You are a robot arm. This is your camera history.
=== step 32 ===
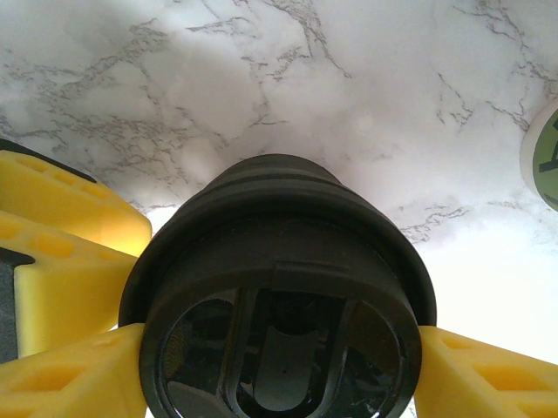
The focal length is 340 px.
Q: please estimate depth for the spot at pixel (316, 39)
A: Approximately 16 cm.
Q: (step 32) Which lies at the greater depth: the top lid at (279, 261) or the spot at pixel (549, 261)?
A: The spot at pixel (549, 261).
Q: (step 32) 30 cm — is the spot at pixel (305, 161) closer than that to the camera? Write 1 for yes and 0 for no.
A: 1
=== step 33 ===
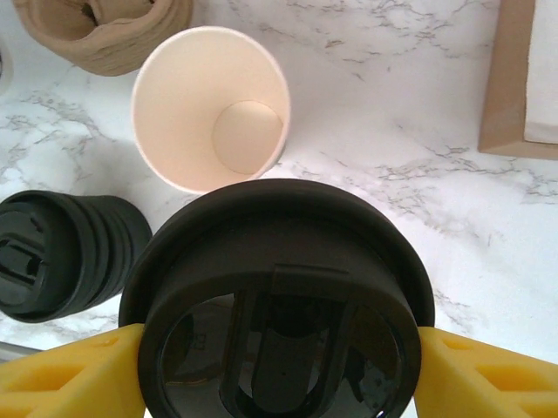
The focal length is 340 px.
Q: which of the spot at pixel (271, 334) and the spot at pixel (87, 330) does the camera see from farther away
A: The spot at pixel (87, 330).
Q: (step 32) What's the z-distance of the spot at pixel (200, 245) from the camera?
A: Approximately 8 cm.
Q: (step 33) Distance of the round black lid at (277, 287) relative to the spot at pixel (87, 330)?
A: Approximately 33 cm.
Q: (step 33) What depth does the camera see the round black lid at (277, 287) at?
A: Approximately 7 cm.
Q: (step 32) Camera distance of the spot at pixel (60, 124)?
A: Approximately 18 cm.
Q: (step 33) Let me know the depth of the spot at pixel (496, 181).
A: Approximately 27 cm.
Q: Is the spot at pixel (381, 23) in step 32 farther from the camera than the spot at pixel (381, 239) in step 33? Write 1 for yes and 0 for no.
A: 1
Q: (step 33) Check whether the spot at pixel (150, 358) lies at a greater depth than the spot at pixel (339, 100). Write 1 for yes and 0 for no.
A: 0
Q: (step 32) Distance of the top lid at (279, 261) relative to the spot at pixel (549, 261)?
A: Approximately 19 cm.
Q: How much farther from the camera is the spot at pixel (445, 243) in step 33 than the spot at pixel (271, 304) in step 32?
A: 20 cm.
